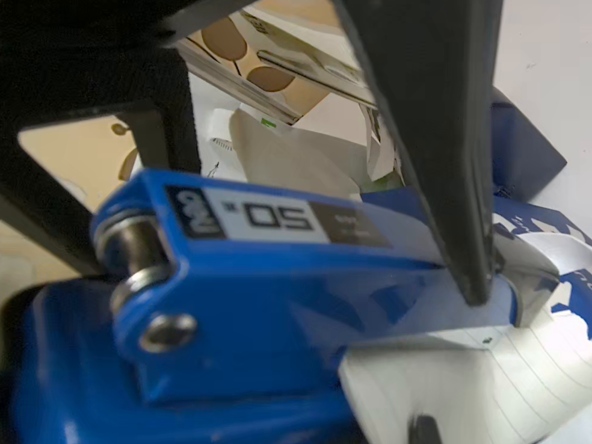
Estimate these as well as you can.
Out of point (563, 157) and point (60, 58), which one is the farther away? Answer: point (563, 157)
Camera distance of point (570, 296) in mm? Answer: 144
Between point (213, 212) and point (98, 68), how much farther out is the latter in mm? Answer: 41
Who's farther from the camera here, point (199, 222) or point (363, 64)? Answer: point (199, 222)
